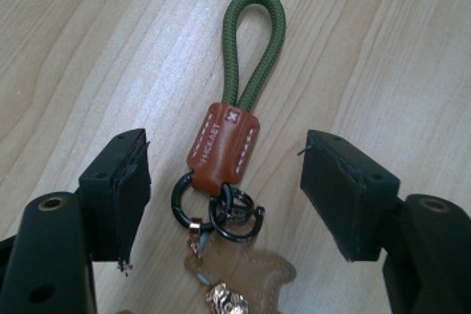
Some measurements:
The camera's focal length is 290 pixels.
Prompt: i need the depth for the keychain at 244,273
(Unit: cm)
Response: 12.9 cm

Prompt: need width of the tan leather charm at 226,138
(Unit: cm)
Response: 2.6 cm

Prompt: I'm curious how long the tan leather charm at 226,138 is. (Unit: cm)
Response: 4.1 cm

Prompt: What is the Euclidean distance between the keychain at 244,273 and the tan leather charm at 226,138? (Unit: cm)
Response: 6.1 cm

